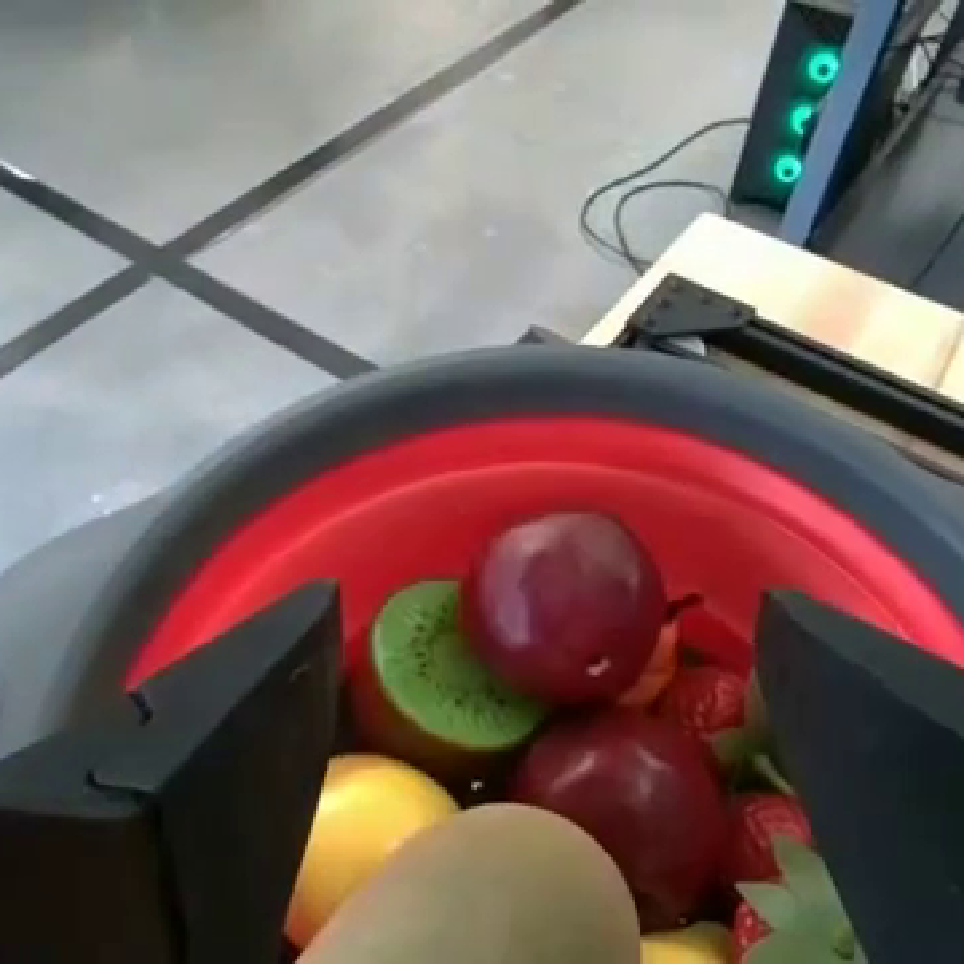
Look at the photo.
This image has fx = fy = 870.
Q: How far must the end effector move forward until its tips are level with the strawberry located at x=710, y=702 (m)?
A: About 0.076 m
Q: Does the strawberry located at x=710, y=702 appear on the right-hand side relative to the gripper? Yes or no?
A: Yes
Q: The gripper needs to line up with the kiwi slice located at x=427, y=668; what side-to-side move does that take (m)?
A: Left: 0.021 m
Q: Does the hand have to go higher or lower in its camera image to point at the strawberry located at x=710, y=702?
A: Down
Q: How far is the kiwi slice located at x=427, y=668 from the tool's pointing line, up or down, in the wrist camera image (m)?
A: Down: 0.052 m
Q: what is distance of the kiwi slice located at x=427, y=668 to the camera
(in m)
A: About 0.201 m
